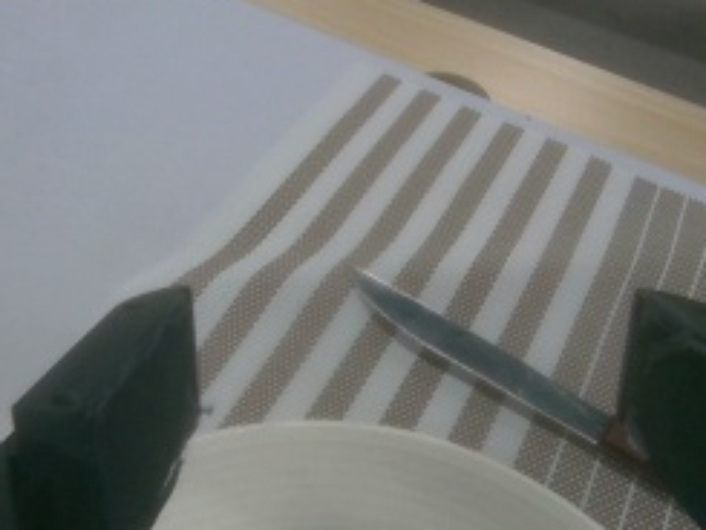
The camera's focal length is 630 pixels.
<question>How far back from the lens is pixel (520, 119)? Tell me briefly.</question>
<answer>From the lens, pixel (520, 119) is about 12.6 inches away.</answer>
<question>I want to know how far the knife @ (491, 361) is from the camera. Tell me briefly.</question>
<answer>From the viewpoint of this photo, the knife @ (491, 361) is 9.1 inches away.</answer>
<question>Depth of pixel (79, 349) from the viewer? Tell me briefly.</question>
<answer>The z-distance from the camera to pixel (79, 349) is 3.0 inches.</answer>
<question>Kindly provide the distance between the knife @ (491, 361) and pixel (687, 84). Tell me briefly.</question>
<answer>A string stretched from the knife @ (491, 361) to pixel (687, 84) would measure 63.1 inches.</answer>
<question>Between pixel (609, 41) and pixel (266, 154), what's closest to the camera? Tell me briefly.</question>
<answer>The nearer to the camera, of pixel (609, 41) and pixel (266, 154), is pixel (266, 154).</answer>
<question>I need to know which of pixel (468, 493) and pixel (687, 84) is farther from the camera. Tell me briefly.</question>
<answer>Given pixel (468, 493) and pixel (687, 84), the farther one from the lens is pixel (687, 84).</answer>
